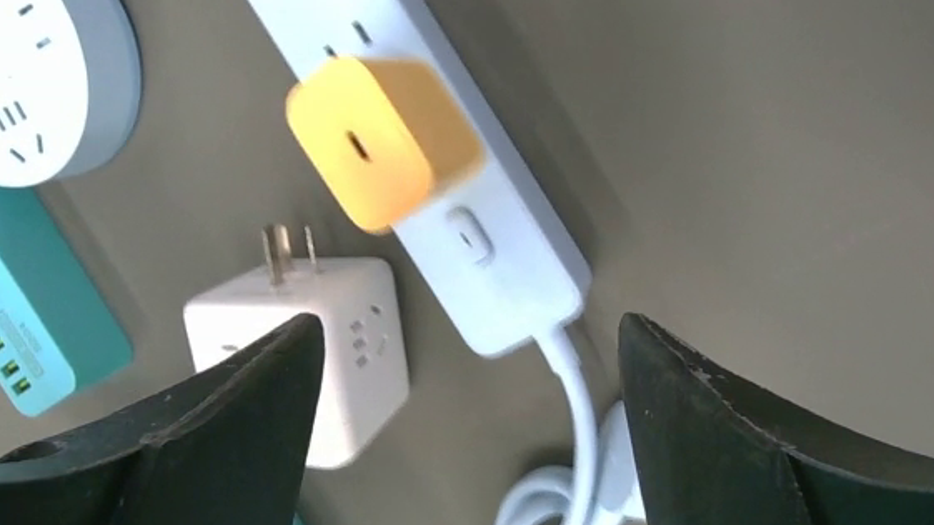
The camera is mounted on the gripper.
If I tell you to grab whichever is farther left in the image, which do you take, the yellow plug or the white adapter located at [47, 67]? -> the white adapter
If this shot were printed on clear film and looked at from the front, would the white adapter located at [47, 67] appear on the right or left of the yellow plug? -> left
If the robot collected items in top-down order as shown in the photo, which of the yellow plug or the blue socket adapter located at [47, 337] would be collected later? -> the blue socket adapter
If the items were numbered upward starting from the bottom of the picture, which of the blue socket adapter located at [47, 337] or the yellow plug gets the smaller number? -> the blue socket adapter
